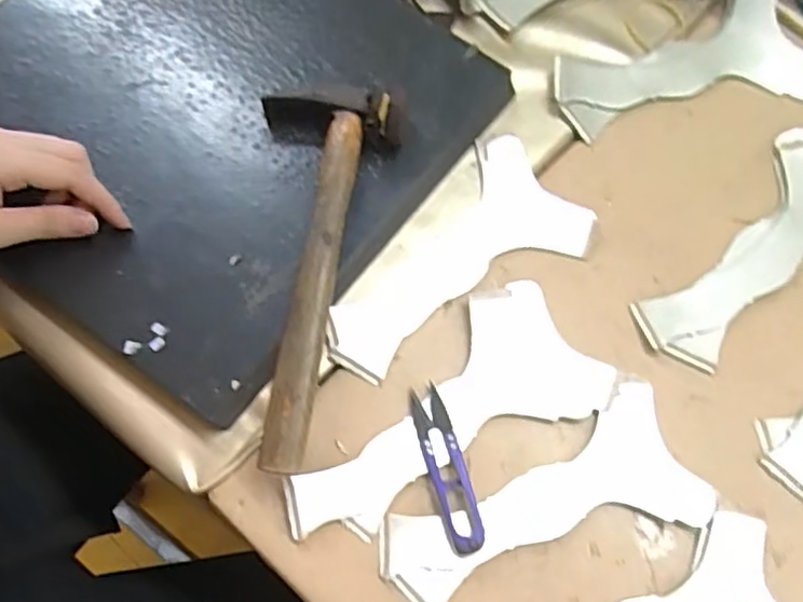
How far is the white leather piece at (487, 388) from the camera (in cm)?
41.7
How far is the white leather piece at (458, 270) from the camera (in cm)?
44.5
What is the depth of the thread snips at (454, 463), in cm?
40.6
